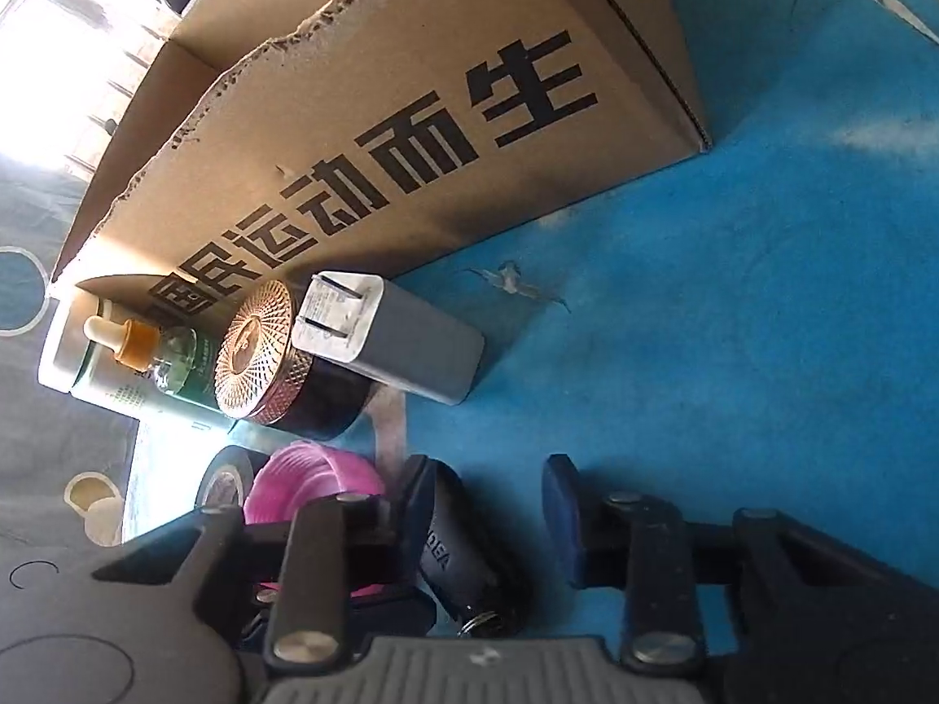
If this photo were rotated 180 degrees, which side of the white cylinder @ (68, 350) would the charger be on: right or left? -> Left.
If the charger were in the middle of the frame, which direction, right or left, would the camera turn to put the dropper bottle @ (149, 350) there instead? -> Left.
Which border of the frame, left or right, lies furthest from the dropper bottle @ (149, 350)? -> Right.
